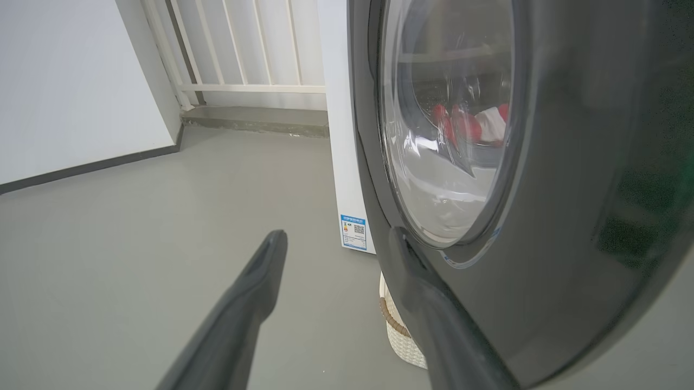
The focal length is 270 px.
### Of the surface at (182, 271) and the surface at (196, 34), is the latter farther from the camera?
yes

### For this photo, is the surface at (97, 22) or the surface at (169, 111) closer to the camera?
the surface at (97, 22)

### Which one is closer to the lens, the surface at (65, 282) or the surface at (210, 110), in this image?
the surface at (65, 282)

